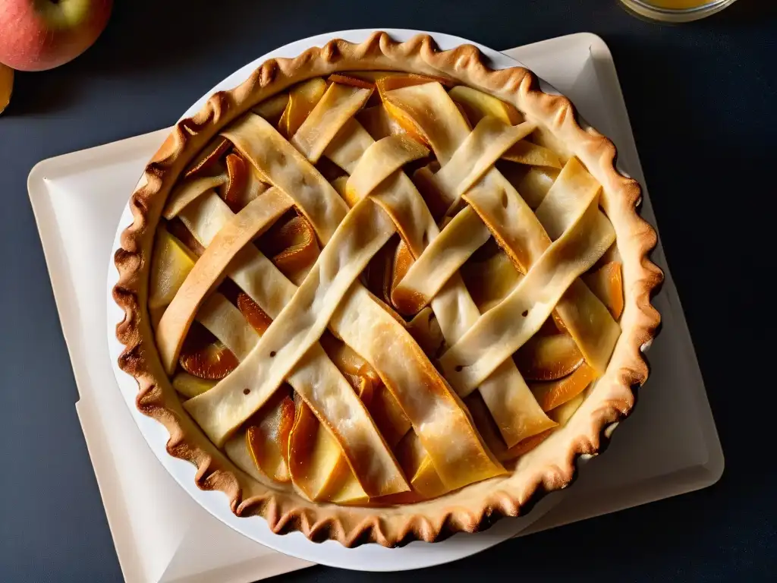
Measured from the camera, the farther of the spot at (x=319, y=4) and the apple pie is the spot at (x=319, y=4).
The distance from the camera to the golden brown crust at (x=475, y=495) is 20.9 inches.
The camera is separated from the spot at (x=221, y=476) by 20.8 inches.
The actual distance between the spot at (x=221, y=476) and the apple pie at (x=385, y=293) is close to 4.5 inches.
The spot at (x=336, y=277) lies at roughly 20.8 inches from the camera.
